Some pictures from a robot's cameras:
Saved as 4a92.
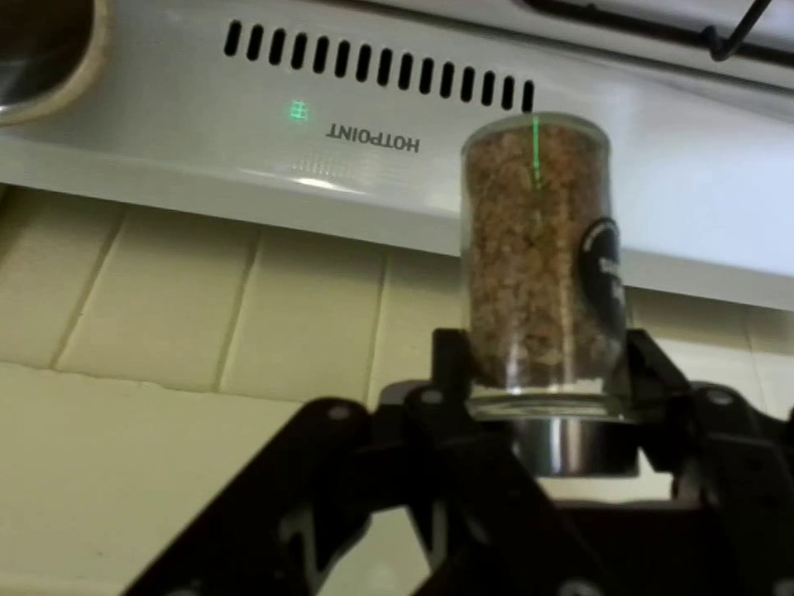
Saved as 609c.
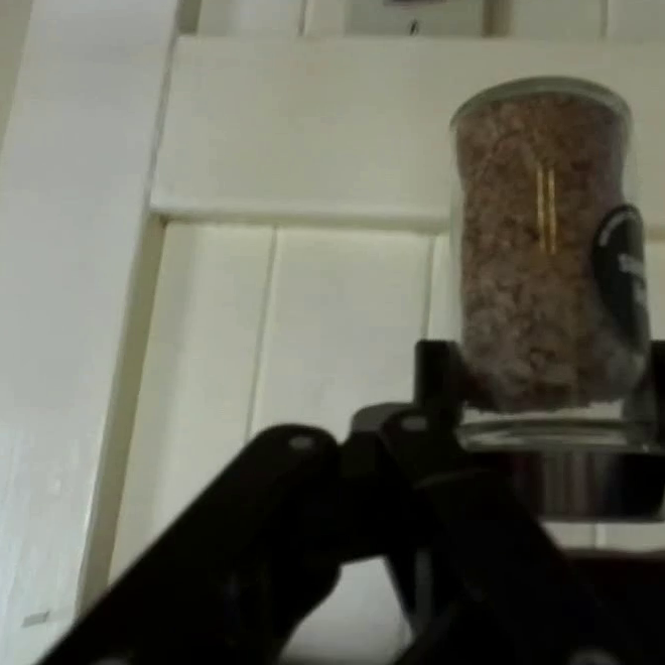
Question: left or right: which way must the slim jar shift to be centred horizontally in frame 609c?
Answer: left

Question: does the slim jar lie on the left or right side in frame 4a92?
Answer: right

